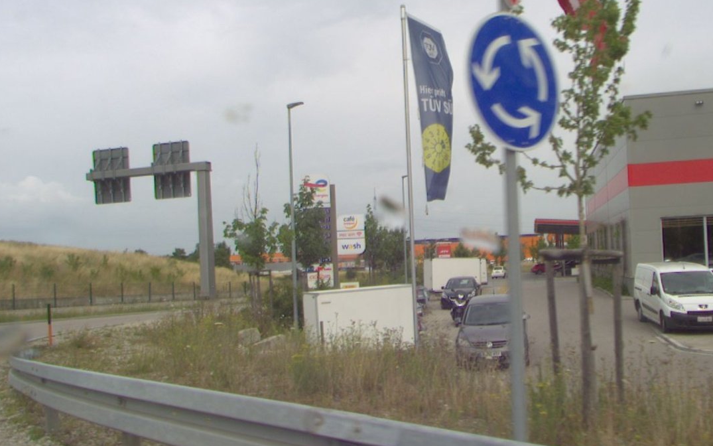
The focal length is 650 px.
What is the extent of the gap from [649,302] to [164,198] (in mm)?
26682

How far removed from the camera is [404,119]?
46.7 ft

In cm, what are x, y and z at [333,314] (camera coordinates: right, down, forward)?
(-52, 207, 1538)

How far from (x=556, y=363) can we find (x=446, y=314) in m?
23.2

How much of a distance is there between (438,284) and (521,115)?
116ft

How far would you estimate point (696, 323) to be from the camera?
17414 mm

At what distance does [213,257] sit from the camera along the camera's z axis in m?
35.8

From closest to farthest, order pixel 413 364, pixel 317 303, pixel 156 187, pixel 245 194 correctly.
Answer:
pixel 413 364, pixel 317 303, pixel 245 194, pixel 156 187

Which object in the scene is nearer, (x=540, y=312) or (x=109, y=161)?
(x=540, y=312)

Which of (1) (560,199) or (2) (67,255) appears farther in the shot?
(2) (67,255)

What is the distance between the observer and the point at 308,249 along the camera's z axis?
25006 millimetres

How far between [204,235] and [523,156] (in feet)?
111

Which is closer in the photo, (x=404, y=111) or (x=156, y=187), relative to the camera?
(x=404, y=111)

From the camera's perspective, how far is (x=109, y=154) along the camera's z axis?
127 ft

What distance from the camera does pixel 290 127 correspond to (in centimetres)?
2385

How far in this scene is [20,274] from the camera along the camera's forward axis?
50286mm

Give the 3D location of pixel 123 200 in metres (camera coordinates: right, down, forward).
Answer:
(-13.21, -1.23, 38.15)

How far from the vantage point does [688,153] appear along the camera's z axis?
28967mm

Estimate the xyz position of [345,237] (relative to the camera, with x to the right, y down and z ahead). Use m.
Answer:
(-0.50, 0.71, 31.88)

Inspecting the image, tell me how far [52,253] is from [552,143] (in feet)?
204

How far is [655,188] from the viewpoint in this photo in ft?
96.1

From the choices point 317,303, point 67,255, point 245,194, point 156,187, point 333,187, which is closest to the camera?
point 317,303

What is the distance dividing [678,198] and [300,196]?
17240 mm
